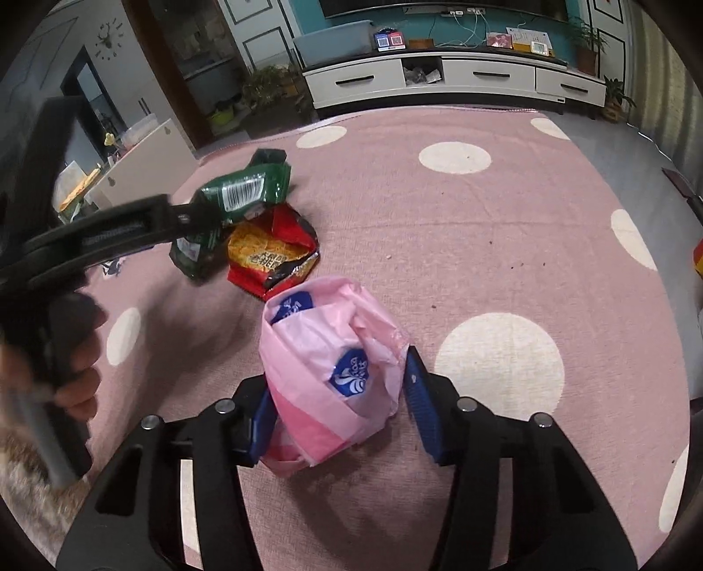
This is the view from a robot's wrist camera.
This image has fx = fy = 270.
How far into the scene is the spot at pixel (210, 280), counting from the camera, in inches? 8.0
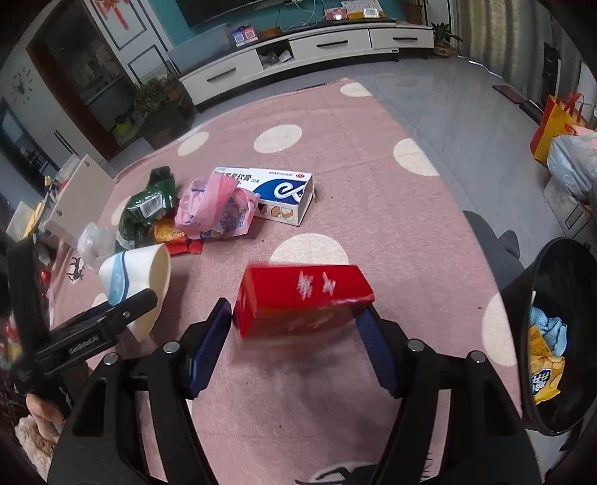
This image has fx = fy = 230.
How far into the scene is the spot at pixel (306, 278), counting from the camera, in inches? 4.1
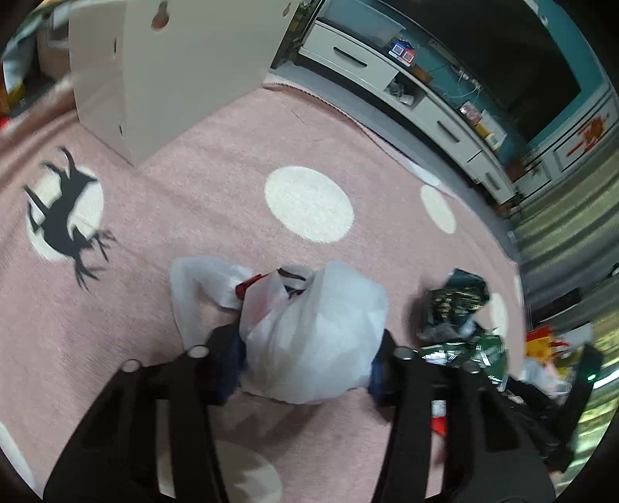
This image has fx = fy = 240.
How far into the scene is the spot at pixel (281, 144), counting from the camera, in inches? 7.3
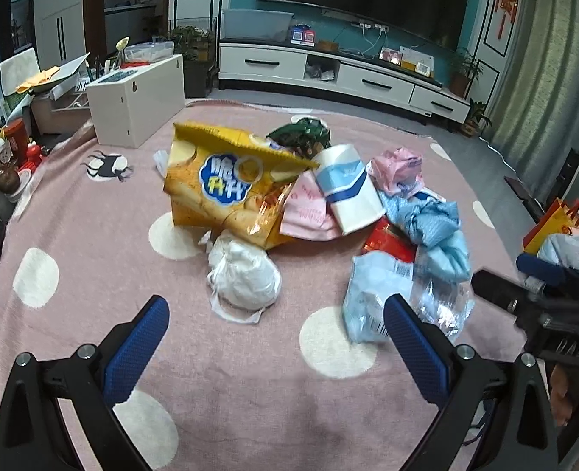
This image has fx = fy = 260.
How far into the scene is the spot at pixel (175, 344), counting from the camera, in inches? 7.3
